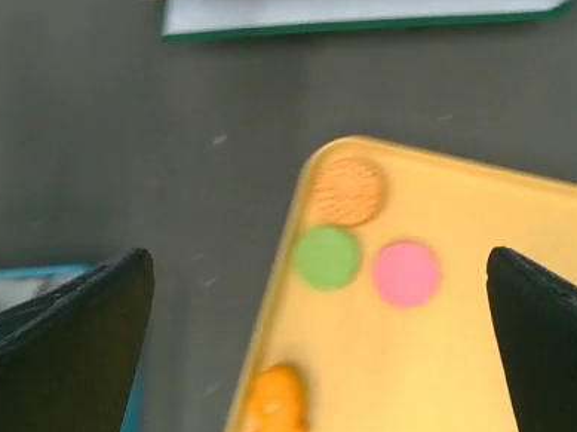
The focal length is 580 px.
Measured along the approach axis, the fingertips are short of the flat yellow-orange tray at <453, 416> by 41 millimeters.
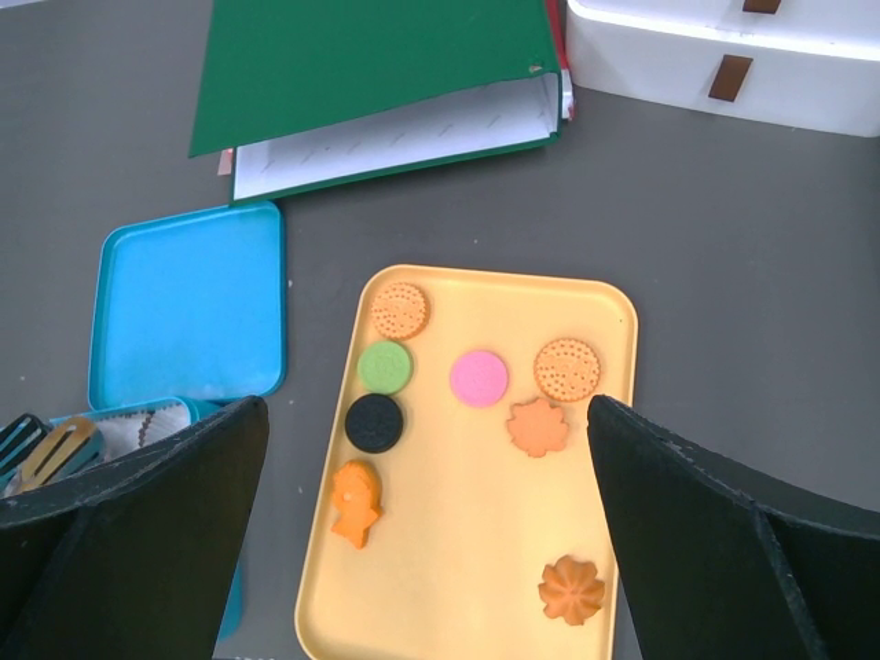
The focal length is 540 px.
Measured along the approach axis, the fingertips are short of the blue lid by 258 millimeters.
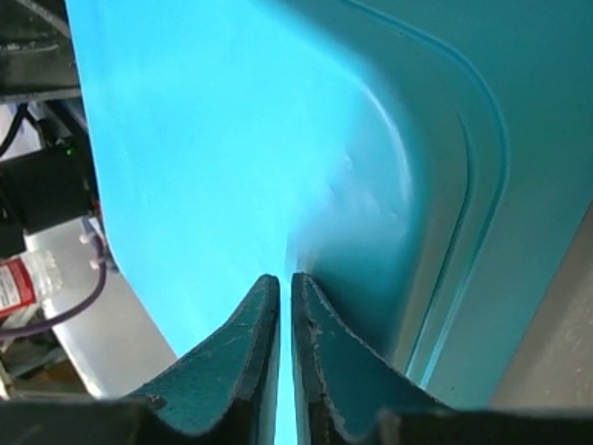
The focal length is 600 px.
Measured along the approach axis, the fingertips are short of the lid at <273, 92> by 21 millimeters.
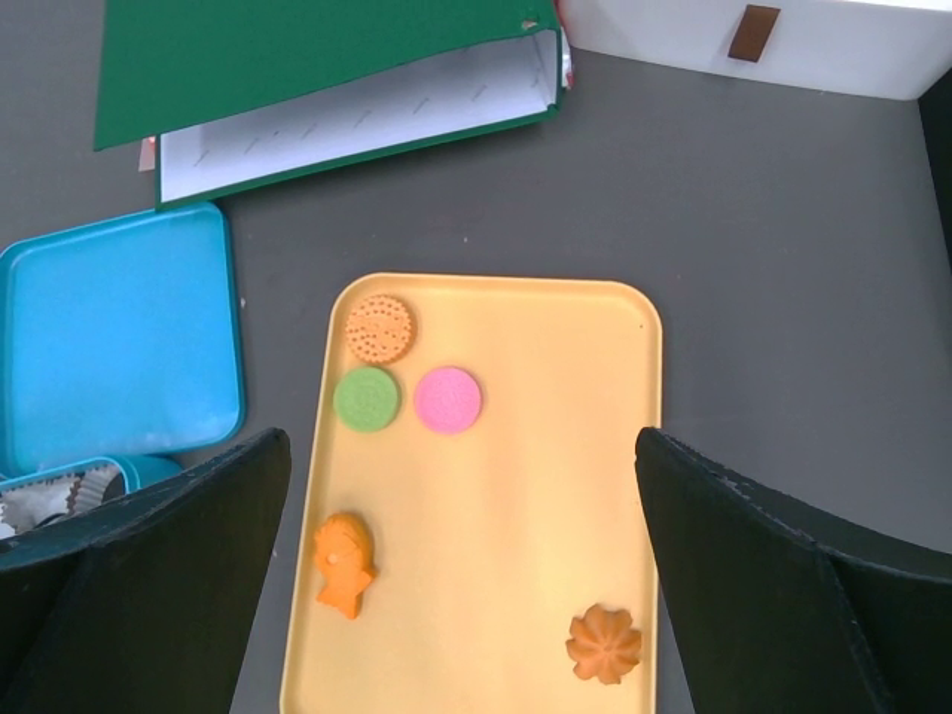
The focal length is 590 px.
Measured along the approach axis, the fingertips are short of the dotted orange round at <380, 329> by 191 millimeters.
